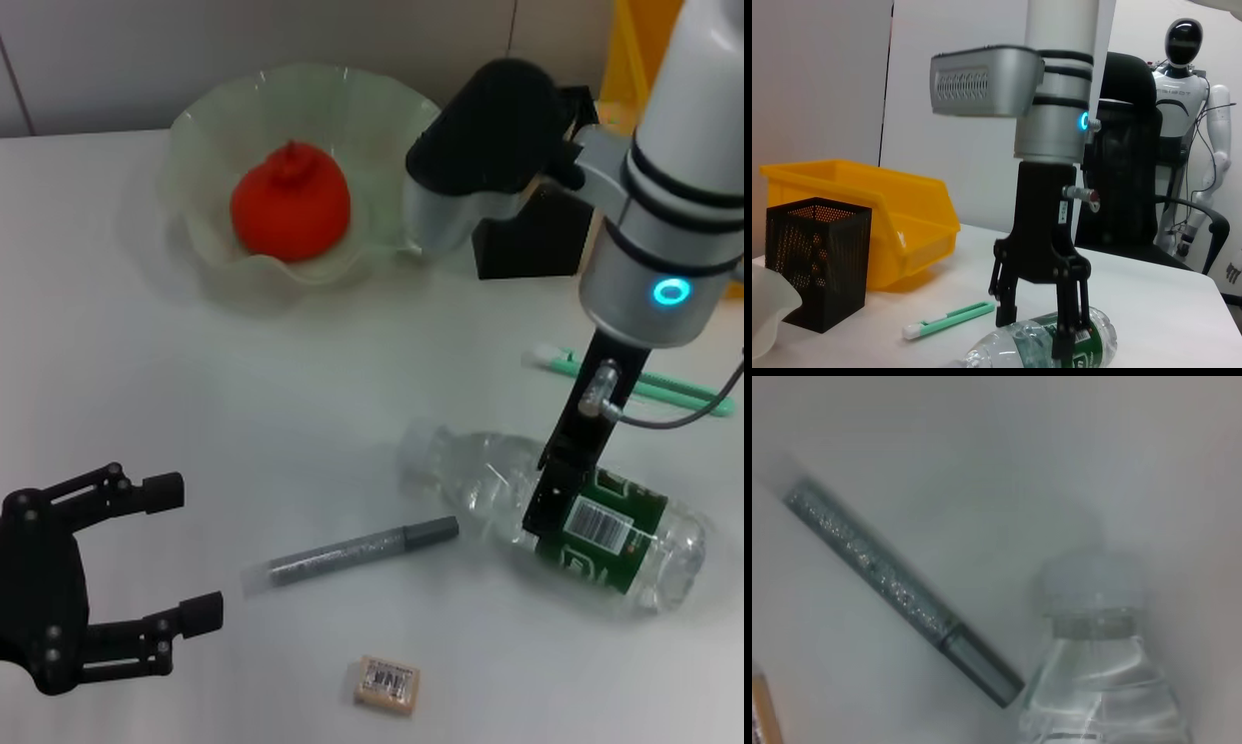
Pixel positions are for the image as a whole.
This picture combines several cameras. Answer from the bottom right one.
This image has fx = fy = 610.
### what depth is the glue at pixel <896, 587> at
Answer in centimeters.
About 22.9 cm.

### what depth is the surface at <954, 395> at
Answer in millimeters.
About 240 mm.

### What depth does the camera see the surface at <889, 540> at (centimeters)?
About 23.6 cm.

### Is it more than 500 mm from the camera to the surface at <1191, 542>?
No.

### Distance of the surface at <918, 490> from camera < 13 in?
Yes.

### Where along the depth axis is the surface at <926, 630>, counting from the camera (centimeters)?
About 22.9 cm.

